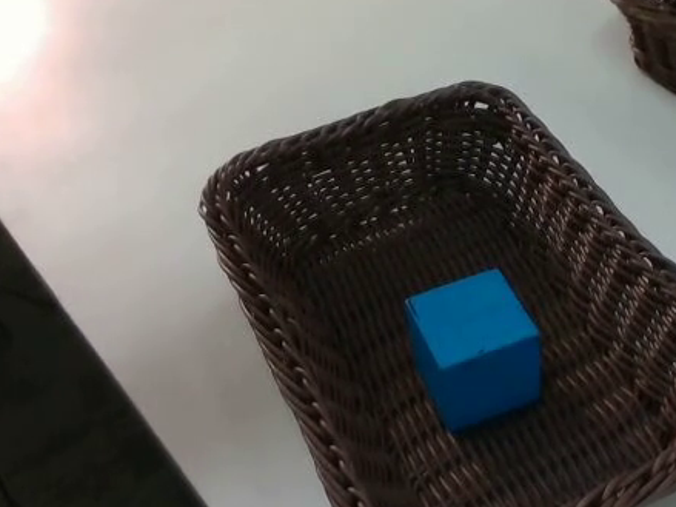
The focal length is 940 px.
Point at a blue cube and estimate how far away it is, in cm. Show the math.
Location: (475, 338)
Endpoints: (451, 283), (502, 413)
Size in pixels = sqrt((502 - 451)**2 + (413 - 283)**2) = 140 px
True size ~ 6.8 cm
Depth = focal length * true size / size in pixels = 940 * 6.8 / 140 = 45.7 cm
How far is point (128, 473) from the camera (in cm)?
136.4
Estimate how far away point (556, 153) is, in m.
0.515
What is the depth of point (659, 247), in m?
0.547
